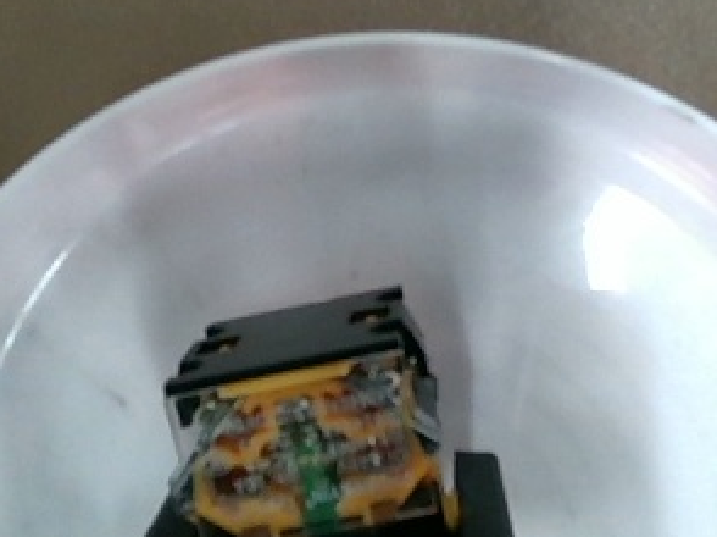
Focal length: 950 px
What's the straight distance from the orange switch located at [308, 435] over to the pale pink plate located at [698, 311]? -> 7.0 centimetres.
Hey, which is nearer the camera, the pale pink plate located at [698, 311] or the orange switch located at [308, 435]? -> The orange switch.
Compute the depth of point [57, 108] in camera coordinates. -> 16.7 centimetres.
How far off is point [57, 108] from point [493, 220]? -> 7.9 centimetres.
